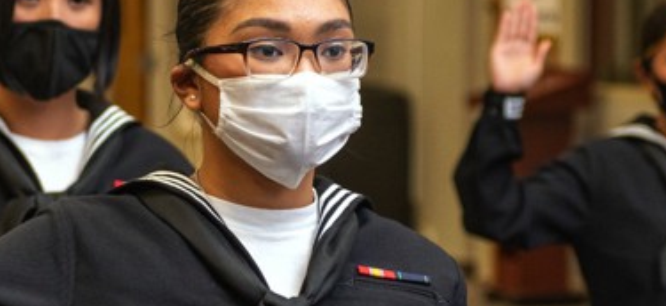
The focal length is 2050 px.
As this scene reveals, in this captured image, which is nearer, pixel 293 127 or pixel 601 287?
pixel 293 127

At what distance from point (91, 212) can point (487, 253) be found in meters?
9.89

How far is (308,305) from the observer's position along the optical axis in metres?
2.13

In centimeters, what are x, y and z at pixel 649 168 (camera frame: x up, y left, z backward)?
(-3, -65, -418)

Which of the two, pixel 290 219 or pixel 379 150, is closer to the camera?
pixel 290 219

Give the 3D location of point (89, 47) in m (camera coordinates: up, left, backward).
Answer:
(0.16, 0.36, -3.08)

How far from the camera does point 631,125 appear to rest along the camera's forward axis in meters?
4.33

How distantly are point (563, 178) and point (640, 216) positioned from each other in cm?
18

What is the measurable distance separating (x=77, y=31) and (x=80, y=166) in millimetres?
205

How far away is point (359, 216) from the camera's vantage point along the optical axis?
2.31 metres

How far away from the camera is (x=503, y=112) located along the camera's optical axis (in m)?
4.15

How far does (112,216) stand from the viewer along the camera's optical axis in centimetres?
219

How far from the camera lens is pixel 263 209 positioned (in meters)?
2.22

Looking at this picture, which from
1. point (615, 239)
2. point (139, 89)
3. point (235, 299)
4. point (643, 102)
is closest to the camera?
point (235, 299)

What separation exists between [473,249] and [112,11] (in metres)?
9.37

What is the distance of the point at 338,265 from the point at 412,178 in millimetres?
10509

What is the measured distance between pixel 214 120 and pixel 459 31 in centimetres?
1021

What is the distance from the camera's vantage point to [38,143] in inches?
120

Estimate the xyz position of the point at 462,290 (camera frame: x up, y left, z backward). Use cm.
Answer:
(-15, -15, -230)

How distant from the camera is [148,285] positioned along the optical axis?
2.13 m

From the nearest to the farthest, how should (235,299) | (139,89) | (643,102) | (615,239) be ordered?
(235,299) < (615,239) < (643,102) < (139,89)

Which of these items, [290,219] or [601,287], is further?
[601,287]

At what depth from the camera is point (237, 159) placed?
2212 mm
